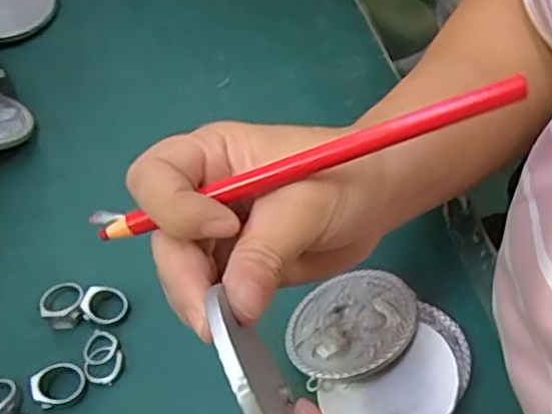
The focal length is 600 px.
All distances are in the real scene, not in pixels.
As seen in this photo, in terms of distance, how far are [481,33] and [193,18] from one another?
0.845 ft

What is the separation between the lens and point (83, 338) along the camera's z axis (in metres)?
0.369

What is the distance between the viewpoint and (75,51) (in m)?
0.510

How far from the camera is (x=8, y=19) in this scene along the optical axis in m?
0.514

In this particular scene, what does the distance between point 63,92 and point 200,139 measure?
0.280 metres

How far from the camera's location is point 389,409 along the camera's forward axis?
0.292m

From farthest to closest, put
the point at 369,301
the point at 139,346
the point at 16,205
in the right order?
the point at 16,205 > the point at 139,346 > the point at 369,301

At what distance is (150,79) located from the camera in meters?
0.485

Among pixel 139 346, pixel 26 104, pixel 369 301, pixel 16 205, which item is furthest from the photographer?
pixel 26 104

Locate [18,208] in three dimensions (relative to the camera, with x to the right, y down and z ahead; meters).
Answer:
(-0.165, 0.006, 0.434)

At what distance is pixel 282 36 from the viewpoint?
0.475 meters

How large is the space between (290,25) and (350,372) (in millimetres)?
283

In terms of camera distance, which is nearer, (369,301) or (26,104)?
(369,301)

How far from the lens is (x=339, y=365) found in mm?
305

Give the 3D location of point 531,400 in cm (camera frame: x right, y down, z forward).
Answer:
(11.8, 8.9, 25.5)

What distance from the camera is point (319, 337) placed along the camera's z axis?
32.2 cm

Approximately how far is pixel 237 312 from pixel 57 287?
212 millimetres

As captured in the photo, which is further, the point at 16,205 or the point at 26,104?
the point at 26,104

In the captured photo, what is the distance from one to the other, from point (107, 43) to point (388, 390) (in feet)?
1.146

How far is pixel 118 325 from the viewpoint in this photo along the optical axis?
14.53 inches

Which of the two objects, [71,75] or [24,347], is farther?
[71,75]

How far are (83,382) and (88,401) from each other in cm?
1.1

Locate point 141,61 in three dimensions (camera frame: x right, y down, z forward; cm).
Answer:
(-9.4, -10.1, 49.5)
